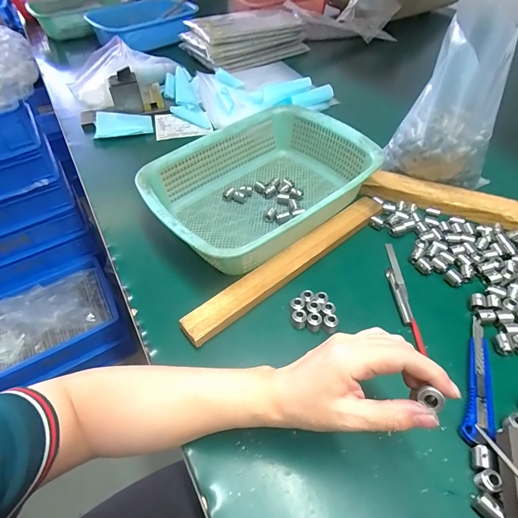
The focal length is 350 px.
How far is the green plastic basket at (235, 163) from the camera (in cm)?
49.6
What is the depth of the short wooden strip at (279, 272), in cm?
44.3
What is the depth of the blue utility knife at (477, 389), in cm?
34.3
